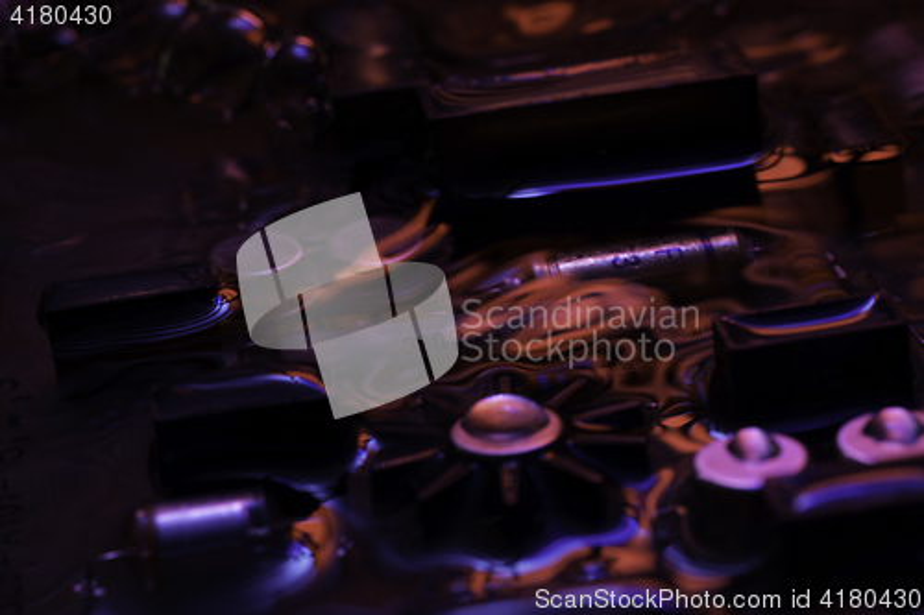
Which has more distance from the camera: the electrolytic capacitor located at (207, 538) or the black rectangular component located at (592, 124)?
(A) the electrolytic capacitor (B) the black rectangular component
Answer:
B
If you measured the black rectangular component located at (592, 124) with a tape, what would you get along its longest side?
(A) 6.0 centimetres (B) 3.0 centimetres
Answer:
B
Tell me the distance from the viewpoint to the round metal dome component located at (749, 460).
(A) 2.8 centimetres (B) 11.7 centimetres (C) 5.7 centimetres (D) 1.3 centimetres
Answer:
B
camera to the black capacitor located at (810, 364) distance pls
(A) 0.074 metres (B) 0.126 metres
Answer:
B
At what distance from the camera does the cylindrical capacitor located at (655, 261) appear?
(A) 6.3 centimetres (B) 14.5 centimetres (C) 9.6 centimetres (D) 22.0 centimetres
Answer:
B
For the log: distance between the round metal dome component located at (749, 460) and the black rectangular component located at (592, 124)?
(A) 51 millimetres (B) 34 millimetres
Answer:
A
